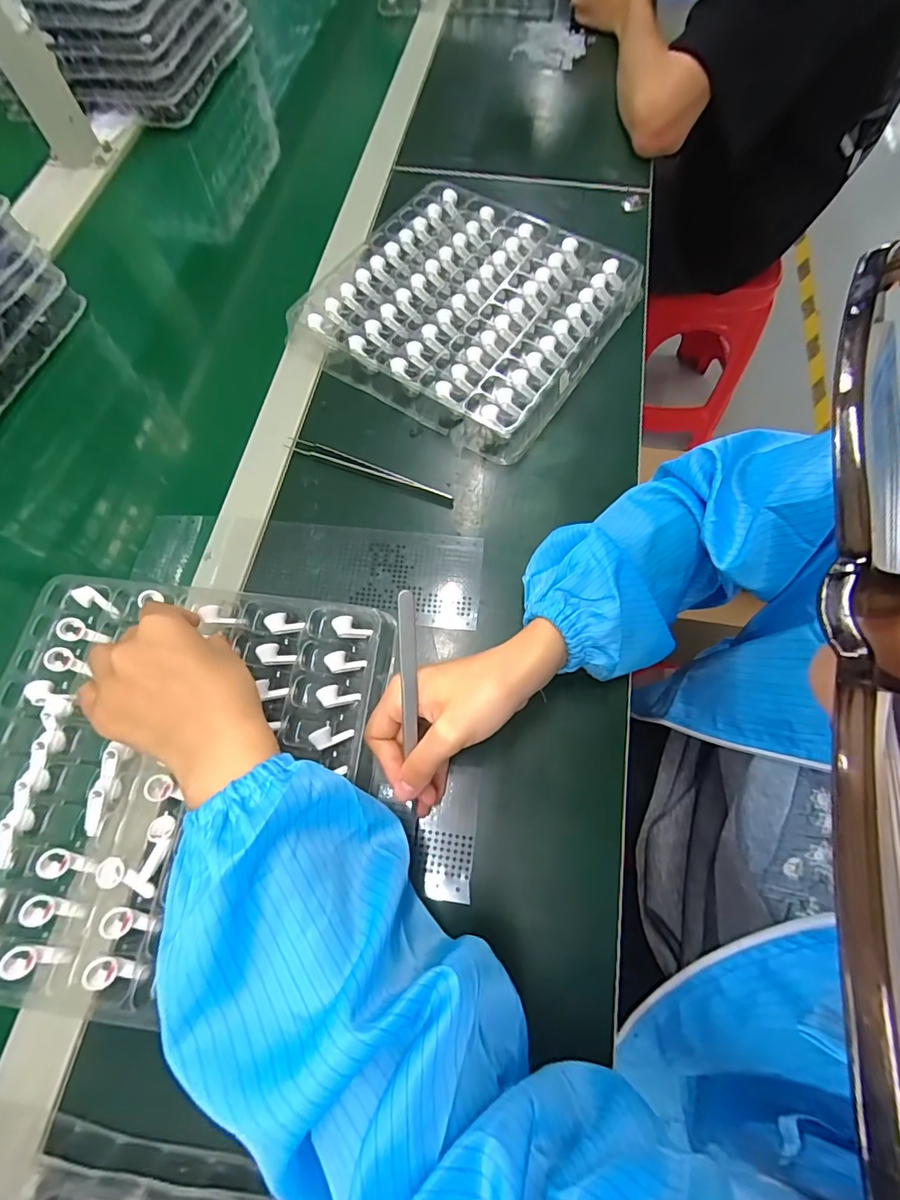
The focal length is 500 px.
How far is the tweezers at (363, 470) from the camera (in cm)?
42.2
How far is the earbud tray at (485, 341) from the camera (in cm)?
47.3
